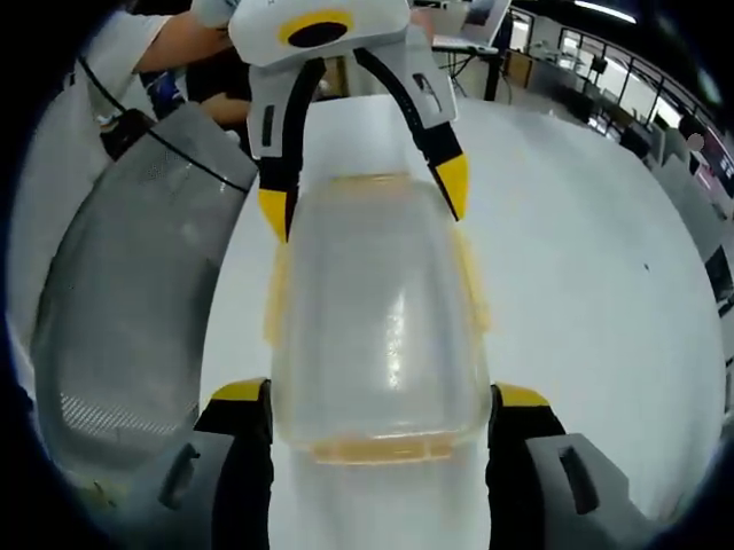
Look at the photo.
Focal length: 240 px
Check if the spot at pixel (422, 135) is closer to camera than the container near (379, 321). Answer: Yes
